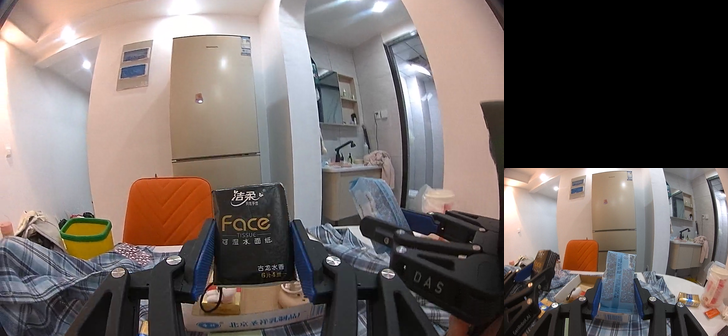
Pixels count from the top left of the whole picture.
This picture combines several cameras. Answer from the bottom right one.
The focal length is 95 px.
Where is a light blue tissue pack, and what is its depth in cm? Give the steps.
Location: (618, 283)
Edge pixels: (601, 280), (633, 284)
Apparent span = √((633 − 601)² + (284 − 280)²) = 32 px
Physical span ≈ 3.6 cm
Distance = focal length × physical span ÷ apparent span = 95 × 3.6 ÷ 32 = 10.7 cm
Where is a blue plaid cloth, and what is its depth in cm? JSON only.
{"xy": [617, 334], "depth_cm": 17.4}
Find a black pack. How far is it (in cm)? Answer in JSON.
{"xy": [543, 263], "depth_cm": 11.0}
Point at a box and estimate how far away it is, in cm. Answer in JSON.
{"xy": [568, 291], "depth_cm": 31.5}
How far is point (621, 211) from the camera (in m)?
1.016
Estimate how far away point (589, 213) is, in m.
1.489
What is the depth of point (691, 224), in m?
1.446
